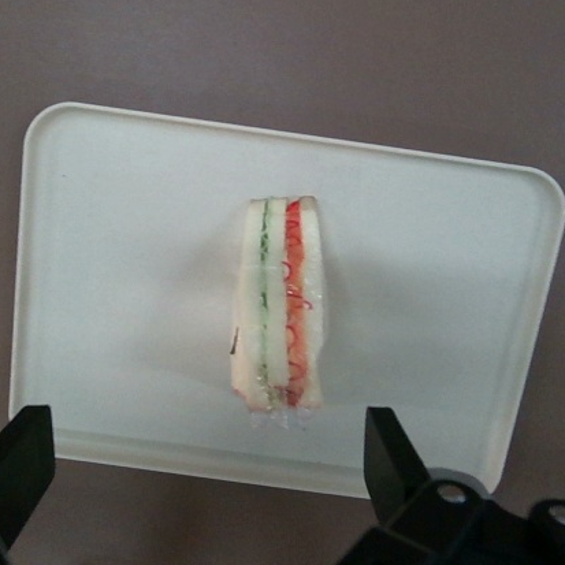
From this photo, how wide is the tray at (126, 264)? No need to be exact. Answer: around 271 millimeters
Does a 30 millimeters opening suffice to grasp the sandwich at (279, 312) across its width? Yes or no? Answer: no
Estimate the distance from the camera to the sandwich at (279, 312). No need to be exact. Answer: around 336 millimeters
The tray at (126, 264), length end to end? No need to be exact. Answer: around 387 millimeters
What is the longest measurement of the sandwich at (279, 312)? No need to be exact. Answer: around 143 millimeters
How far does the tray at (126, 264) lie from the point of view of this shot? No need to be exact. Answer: around 388 millimeters
